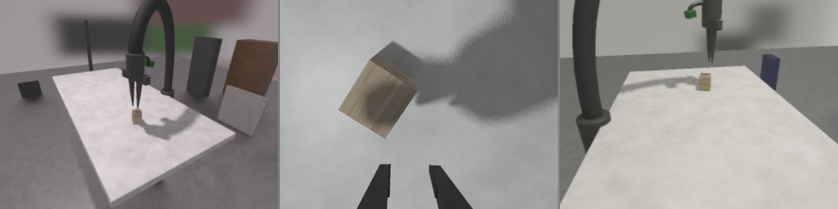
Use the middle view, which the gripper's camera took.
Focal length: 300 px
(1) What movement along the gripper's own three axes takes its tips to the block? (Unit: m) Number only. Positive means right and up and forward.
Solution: -0.019, +0.032, +0.039
